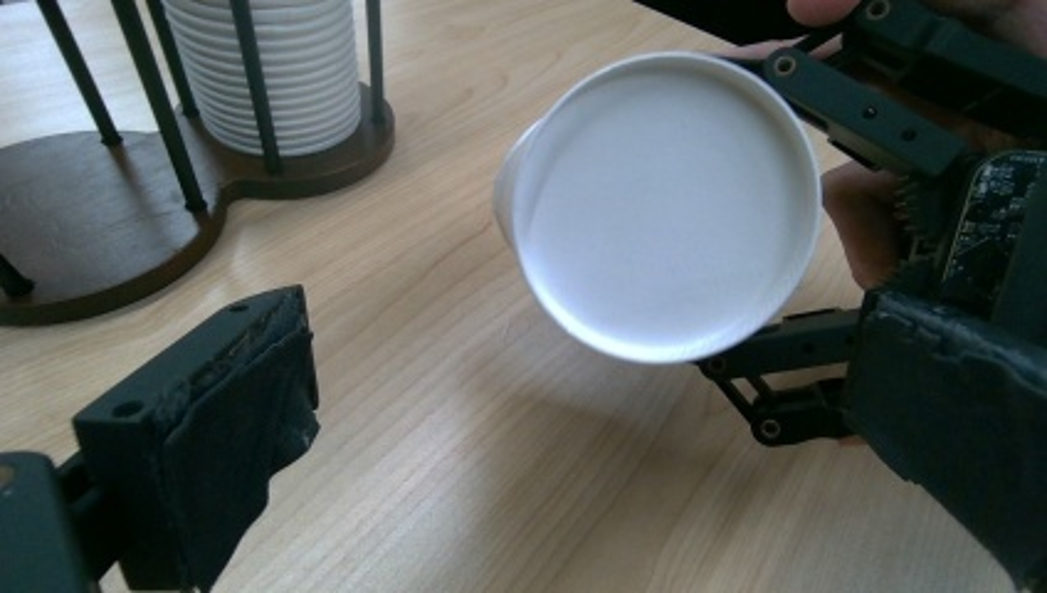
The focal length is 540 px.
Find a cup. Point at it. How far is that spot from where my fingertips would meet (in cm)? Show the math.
Where the fingertips would meet: pixel (569, 332), depth ≈ 11.4 cm
Cup: pixel (660, 191), depth ≈ 10.4 cm
Ahead = object depth − fingertip depth = 10.4 − 11.4 = -1.0 cm
Right of the fingertips ≈ 1.7 cm
Down from the fingertips ≈ -2.8 cm
Distance = √(ahead² + right² + down²) = √((-1.0)² + 1.7² + (-2.8)²) = 3.4 cm
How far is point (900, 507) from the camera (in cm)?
18.7
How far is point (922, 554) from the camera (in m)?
0.176
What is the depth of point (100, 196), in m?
0.219
